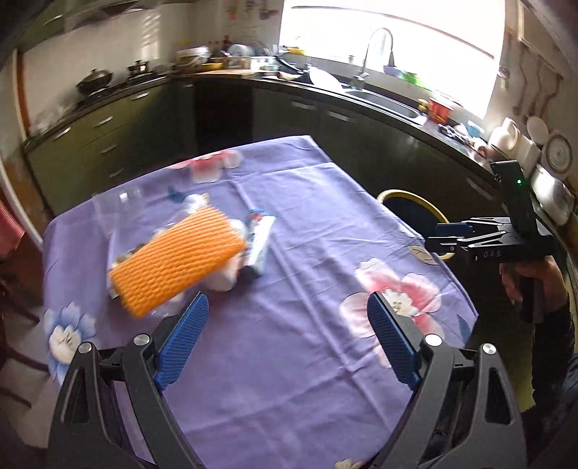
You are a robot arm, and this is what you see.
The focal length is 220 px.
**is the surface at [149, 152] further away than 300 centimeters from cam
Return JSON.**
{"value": false}

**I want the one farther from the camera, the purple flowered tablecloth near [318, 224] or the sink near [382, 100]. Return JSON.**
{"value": "sink"}

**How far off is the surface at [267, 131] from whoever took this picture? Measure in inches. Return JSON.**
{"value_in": 42.4}

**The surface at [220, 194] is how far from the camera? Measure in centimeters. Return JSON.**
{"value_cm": 37.9}

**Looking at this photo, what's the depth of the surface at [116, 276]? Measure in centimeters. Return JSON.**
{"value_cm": 15.2}

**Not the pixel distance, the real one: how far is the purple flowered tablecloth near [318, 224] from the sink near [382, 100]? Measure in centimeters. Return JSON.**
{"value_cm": 104.7}

